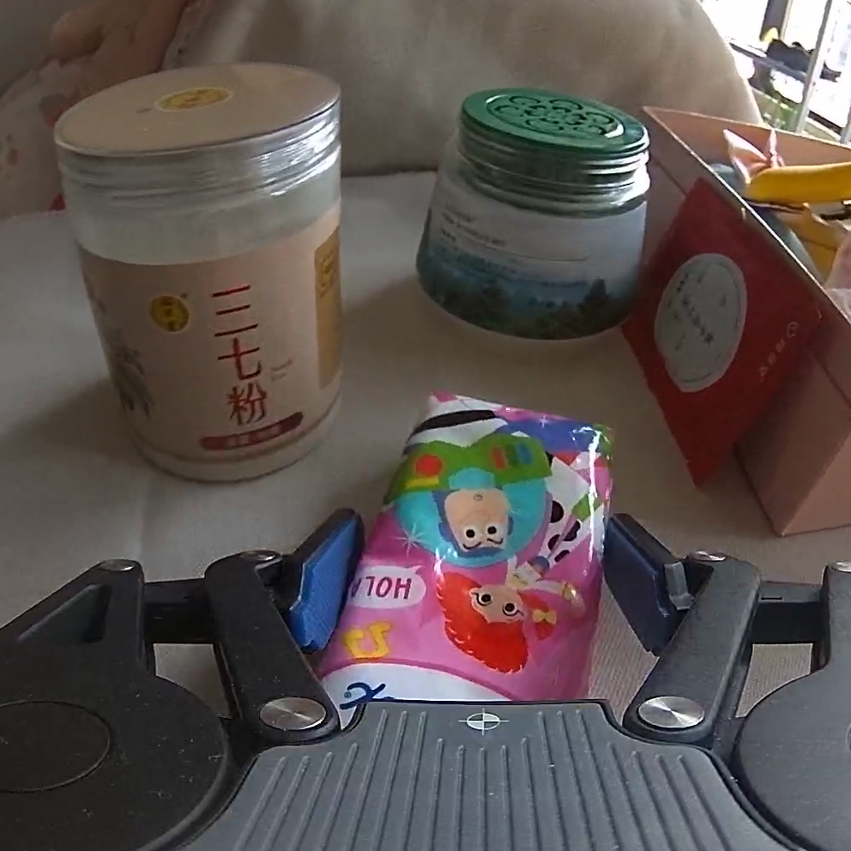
If rows were numbered upward starting from the bottom edge, which of the green-lidded jar or the pink translucent packet at (x=476, y=585) would be in a lower-numbered row?
=> the pink translucent packet
Does reaching the pink translucent packet at (x=476, y=585) with the camera take a longer move than reaching the green-lidded jar?
=> no
